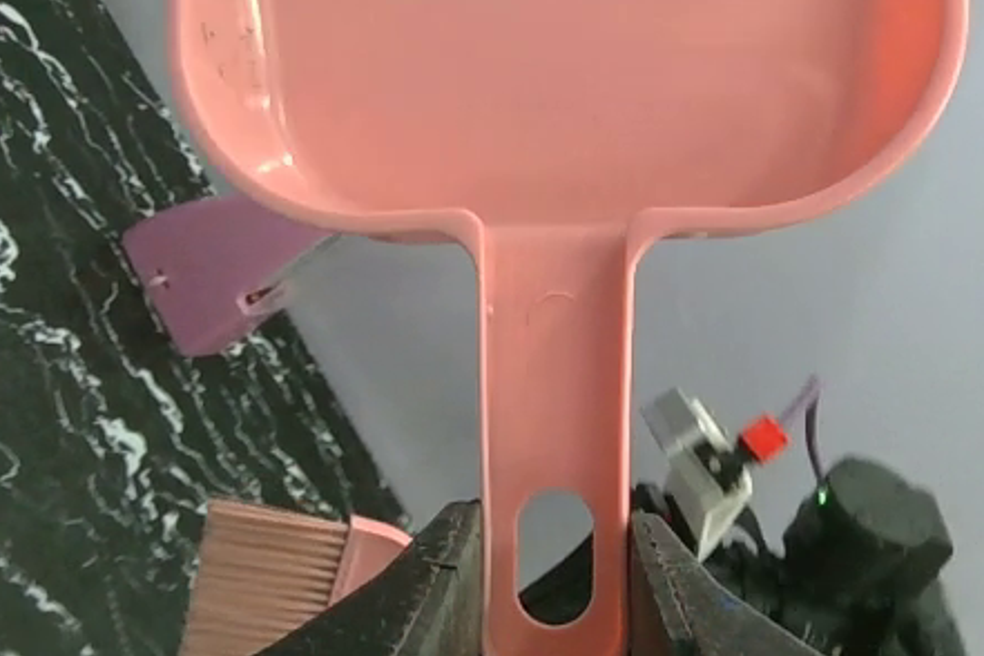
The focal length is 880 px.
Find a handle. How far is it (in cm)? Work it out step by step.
Location: (554, 286)
Edge pixels: (483, 468), (628, 468)
Apparent size = 628 - 483 = 145 px
True size ~ 2.4 cm
Depth = focal length * true size / apparent size = 880 * 2.4 / 145 = 14.6 cm
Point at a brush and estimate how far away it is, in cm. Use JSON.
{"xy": [277, 565], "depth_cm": 40.1}
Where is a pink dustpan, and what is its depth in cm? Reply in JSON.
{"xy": [550, 74], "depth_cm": 15.8}
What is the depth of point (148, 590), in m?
0.566
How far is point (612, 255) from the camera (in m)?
0.139
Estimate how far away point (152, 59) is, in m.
0.767
